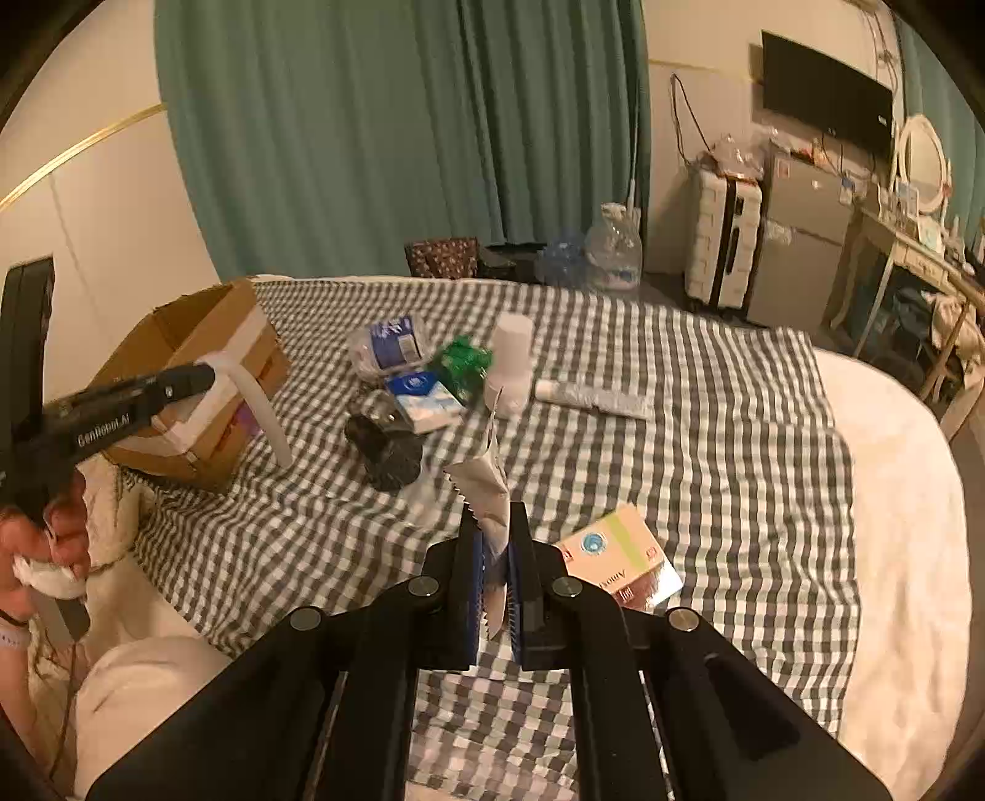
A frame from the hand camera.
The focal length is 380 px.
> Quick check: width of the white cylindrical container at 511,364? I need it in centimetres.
Approximately 3.7 centimetres
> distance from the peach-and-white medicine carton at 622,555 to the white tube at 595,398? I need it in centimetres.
Approximately 16.2 centimetres
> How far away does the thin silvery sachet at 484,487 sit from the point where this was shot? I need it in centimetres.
Approximately 9.8 centimetres
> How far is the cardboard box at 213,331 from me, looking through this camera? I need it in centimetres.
Approximately 33.1 centimetres
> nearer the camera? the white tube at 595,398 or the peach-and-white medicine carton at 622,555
The peach-and-white medicine carton
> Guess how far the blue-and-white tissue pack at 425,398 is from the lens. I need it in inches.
Approximately 14.2 inches
